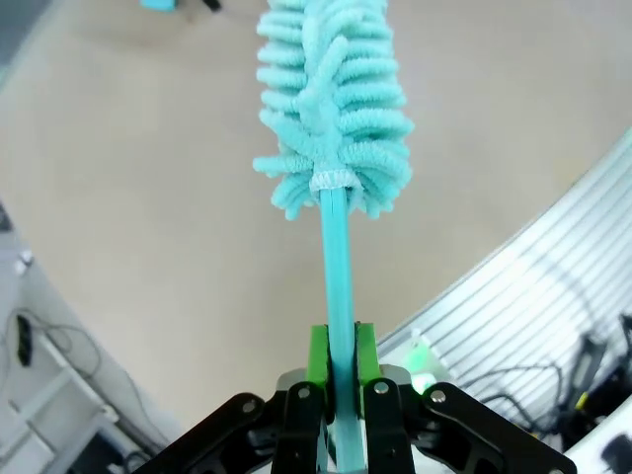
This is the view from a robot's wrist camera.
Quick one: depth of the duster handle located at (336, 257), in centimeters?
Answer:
Its depth is about 13 cm.
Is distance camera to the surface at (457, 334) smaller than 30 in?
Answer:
yes
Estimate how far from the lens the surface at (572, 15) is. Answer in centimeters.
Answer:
About 29 cm.
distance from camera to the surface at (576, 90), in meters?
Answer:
Around 0.31 m.
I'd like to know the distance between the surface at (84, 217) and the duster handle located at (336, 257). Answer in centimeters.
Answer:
39 cm or so.
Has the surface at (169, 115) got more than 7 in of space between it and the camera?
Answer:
yes
